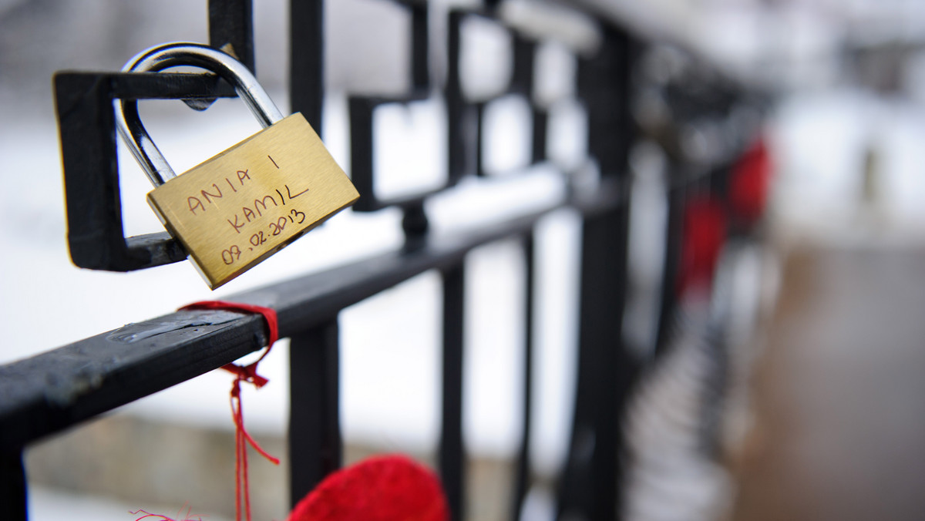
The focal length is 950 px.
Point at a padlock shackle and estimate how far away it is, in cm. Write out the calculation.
Location: (186, 58)
Endpoints: (119, 132), (245, 68)
Size in pixels = sqrt((245 - 119)^2 + (132 - 68)^2) = 141 px
Physical size ≈ 3.9 cm
Depth = focal length * physical size / size in pixels = 950 * 3.9 / 141 = 26.3 cm
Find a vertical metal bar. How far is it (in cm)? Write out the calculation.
Location: (314, 407)
Endpoints: (307, 492), (318, 326)
Size in pixels = sqrt((318 - 307)^2 + (492 - 326)^2) = 166 px
Physical size ≈ 6.3 cm
Depth = focal length * physical size / size in pixels = 950 * 6.3 / 166 = 36.1 cm
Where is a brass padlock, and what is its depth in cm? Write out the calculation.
Location: (239, 176)
Endpoints: (131, 61), (294, 239)
Size in pixels = sqrt((294 - 131)^2 + (239 - 61)^2) = 241 px
Physical size ≈ 6.4 cm
Depth = focal length * physical size / size in pixels = 950 * 6.4 / 241 = 25.2 cm
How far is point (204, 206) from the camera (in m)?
0.243
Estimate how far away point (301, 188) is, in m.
0.262
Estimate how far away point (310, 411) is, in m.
0.359
